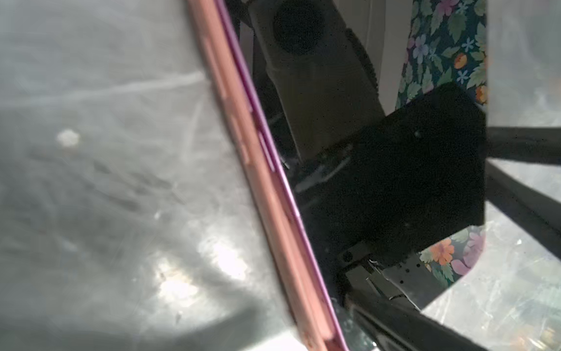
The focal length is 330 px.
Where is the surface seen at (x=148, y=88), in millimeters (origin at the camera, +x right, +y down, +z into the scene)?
(-26, -15, 68)

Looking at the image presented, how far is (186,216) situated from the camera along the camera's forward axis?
0.08m

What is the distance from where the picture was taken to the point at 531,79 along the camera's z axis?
0.527ft

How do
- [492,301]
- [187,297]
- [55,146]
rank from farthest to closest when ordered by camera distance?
[492,301], [187,297], [55,146]

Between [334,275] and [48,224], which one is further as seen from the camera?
[334,275]

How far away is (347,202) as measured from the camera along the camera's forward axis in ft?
0.32

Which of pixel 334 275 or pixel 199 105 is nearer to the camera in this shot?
pixel 199 105

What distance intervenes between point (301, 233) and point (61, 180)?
54mm

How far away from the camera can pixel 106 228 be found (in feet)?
0.22

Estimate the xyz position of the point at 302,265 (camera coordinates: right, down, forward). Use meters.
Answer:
(0.006, 0.025, 0.092)

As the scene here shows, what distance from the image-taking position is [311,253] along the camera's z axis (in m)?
0.09

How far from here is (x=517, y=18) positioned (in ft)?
0.46

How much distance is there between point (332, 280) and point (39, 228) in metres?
0.07

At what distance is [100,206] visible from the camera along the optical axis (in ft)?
0.22

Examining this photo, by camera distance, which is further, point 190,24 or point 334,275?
point 334,275

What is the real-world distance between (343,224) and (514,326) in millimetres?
270

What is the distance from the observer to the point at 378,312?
91 millimetres

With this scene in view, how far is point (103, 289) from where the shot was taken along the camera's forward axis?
0.07 m

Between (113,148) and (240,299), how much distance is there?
1.96 inches

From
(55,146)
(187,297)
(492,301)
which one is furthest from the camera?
(492,301)

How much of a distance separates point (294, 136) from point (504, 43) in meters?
0.11

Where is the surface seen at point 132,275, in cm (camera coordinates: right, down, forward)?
(-3.3, 2.1, 7.3)

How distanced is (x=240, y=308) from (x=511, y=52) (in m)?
0.15
